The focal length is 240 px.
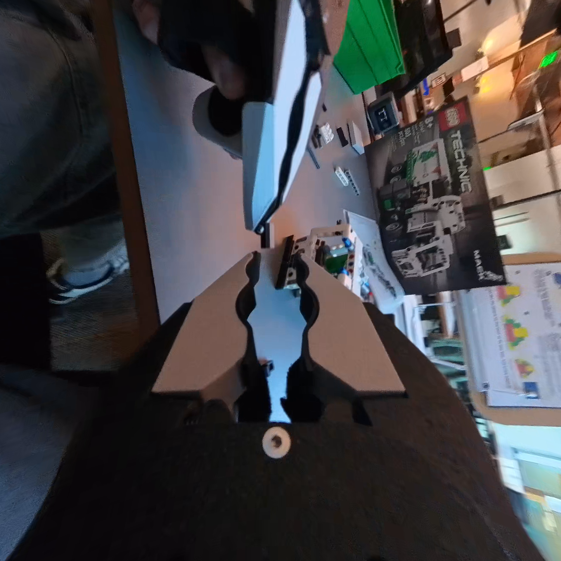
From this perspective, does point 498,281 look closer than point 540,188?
Yes

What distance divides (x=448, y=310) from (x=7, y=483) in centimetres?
227.0

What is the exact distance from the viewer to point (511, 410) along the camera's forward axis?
0.459 meters

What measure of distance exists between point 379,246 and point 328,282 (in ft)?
1.457

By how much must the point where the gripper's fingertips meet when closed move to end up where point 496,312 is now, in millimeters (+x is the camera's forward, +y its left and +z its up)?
(341, -453, -82)

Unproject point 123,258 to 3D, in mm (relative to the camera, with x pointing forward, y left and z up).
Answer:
(702, 468, 65)

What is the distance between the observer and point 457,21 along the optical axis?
4172 mm

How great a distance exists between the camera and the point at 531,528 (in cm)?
422.4

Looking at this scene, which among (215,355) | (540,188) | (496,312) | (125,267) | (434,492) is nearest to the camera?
(434,492)

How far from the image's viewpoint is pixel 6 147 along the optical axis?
0.703 feet

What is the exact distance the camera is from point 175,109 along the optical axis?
0.167 meters

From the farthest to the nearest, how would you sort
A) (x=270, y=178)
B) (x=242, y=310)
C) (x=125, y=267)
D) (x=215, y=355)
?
(x=125, y=267) > (x=270, y=178) > (x=242, y=310) > (x=215, y=355)

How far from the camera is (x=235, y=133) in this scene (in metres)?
0.128

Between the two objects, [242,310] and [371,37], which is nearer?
[242,310]

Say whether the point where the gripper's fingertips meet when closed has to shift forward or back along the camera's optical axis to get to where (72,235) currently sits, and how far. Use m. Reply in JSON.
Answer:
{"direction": "forward", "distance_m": 0.275}

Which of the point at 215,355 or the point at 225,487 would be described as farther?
the point at 215,355

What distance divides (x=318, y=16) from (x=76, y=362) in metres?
0.851

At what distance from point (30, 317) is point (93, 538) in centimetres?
40.3

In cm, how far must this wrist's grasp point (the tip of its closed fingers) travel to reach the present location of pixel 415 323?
61.6

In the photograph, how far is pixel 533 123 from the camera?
14.417 ft

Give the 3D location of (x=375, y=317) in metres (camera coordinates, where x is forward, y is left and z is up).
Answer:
(0.087, -0.035, -0.014)

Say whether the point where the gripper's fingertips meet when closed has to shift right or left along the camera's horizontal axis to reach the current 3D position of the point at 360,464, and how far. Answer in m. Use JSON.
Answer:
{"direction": "right", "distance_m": 0.017}

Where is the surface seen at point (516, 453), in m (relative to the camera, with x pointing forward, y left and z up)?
(4.240, -4.256, -3.119)

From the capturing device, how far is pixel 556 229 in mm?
4572

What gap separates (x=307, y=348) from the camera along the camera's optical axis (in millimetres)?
75

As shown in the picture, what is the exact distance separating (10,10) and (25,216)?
0.182m

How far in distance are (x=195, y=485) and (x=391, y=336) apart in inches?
2.63
